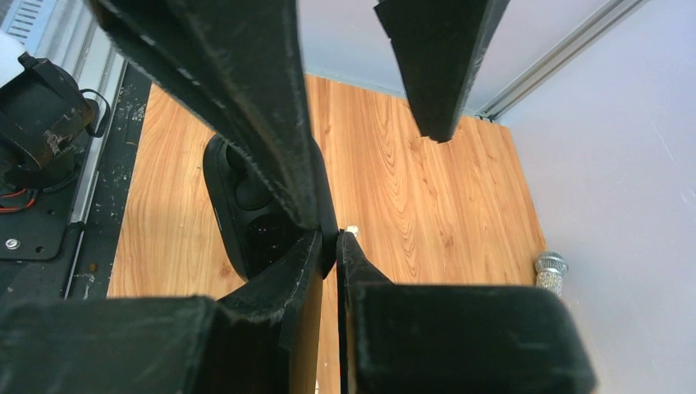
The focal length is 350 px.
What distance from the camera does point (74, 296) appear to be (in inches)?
14.21

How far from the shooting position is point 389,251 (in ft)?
1.710

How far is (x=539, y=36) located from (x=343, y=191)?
479 millimetres

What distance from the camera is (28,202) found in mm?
357

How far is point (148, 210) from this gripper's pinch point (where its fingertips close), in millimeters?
341

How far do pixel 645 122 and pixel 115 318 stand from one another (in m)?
0.727

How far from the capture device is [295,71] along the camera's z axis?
0.225 feet

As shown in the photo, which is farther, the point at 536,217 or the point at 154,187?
the point at 536,217

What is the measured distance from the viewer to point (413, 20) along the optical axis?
116mm

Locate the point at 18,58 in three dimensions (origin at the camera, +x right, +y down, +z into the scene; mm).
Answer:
(-250, -104, 268)

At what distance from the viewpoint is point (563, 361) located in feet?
0.102

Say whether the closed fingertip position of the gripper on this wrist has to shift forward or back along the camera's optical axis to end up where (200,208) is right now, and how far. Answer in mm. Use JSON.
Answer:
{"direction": "forward", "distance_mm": 285}

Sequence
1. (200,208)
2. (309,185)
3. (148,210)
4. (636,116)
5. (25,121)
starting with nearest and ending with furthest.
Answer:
1. (309,185)
2. (25,121)
3. (148,210)
4. (200,208)
5. (636,116)

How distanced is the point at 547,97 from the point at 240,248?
767mm

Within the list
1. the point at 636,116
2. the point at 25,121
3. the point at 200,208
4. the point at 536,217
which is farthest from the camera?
the point at 536,217

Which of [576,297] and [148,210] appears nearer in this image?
[148,210]

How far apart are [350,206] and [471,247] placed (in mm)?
226

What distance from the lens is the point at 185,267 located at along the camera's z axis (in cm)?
39.8

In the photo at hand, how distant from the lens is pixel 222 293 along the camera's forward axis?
1.320 ft

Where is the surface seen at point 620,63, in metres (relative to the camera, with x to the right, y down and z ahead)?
(0.469, -0.223, 0.592)

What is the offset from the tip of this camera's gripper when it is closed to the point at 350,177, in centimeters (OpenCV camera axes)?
(1.5, -4.5, 40.0)

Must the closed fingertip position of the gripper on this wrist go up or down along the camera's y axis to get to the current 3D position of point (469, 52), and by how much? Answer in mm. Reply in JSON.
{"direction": "up", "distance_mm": 61}

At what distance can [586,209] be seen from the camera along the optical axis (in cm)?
61.8

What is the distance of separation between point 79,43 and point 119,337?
578 millimetres

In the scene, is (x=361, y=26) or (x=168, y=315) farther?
(x=361, y=26)

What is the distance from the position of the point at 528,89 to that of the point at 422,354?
0.848m

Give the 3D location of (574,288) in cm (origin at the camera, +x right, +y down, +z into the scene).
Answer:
(40.9, 16.6, 61.9)
